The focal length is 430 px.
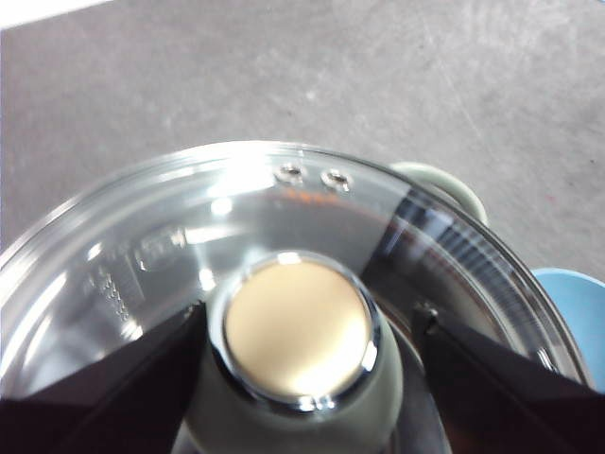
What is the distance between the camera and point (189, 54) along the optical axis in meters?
0.488

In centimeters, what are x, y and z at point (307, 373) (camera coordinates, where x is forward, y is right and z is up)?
(10.7, 0.0, -3.6)

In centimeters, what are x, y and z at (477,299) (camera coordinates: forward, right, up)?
(19.9, 7.8, -3.3)

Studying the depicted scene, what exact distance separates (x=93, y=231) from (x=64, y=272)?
2.1cm

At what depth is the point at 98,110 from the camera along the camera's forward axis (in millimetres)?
421

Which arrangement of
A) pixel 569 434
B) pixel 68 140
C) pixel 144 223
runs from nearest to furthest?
pixel 569 434 < pixel 144 223 < pixel 68 140

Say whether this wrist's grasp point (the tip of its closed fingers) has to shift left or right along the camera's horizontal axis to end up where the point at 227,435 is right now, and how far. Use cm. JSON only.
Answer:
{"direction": "left", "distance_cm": 2.0}

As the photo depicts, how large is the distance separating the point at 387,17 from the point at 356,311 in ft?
1.852

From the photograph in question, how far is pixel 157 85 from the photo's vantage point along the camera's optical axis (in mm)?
451

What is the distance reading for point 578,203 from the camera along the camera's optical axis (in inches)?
16.53

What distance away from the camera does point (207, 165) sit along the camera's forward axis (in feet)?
0.697

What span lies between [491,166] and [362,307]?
36.7cm

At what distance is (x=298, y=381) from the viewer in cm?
10.6

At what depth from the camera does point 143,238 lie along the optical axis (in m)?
0.204

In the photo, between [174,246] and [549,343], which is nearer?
[549,343]

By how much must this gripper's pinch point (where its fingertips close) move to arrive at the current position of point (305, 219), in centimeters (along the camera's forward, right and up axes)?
(8.5, -0.2, 3.1)

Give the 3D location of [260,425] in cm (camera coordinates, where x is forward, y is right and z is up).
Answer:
(10.4, -1.2, -4.8)

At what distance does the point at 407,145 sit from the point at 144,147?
25.8 cm

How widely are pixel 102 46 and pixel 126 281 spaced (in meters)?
0.387

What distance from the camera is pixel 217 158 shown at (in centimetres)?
21.3

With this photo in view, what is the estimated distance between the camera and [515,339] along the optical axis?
18.5 centimetres

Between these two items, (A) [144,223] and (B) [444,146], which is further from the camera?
(B) [444,146]

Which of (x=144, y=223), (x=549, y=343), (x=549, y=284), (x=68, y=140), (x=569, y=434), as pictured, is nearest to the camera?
(x=569, y=434)

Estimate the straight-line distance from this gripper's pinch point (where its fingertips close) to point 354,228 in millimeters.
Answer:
93

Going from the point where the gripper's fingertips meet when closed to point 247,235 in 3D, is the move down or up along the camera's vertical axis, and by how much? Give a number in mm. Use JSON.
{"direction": "up", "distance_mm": 23}

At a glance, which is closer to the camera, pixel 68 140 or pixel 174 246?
pixel 174 246

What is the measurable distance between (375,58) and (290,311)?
47.4 cm
